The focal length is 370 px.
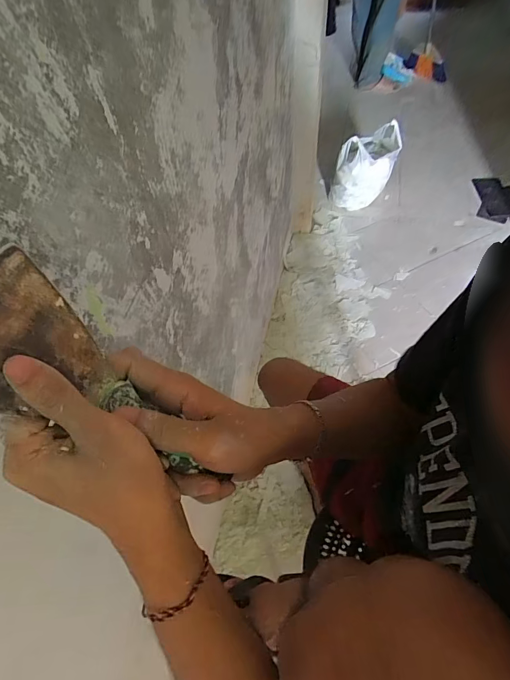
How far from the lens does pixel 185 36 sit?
415mm

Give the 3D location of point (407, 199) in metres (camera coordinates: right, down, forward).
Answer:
(0.681, -0.628, 1.677)

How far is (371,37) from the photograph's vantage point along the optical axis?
1.917 metres

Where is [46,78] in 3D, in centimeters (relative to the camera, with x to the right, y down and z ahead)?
(-13.5, -16.9, 24.3)

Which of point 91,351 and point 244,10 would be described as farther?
point 244,10

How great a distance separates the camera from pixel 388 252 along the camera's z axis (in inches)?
59.60

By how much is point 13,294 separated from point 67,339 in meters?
0.038

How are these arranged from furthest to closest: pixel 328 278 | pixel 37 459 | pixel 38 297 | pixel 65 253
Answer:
pixel 328 278
pixel 65 253
pixel 38 297
pixel 37 459

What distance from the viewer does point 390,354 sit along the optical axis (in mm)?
1249

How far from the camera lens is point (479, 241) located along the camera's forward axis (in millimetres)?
1481

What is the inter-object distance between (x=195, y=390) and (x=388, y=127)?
1.603 m

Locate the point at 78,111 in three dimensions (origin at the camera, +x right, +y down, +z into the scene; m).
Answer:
(-0.129, -0.167, 0.274)

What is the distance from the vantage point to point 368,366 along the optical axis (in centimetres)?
124.5

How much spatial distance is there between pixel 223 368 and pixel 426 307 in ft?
2.915

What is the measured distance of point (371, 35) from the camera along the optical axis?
192.0 cm

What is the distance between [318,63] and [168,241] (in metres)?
1.046

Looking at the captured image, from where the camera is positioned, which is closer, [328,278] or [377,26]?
[328,278]

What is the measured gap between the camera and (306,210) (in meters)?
1.528

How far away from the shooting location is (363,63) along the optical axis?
2029 millimetres

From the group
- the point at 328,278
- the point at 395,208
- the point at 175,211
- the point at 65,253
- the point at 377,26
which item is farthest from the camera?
the point at 377,26

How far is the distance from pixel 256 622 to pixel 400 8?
2.637 metres

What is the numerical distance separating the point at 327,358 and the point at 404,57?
203.5 cm

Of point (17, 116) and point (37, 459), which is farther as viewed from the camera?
point (17, 116)
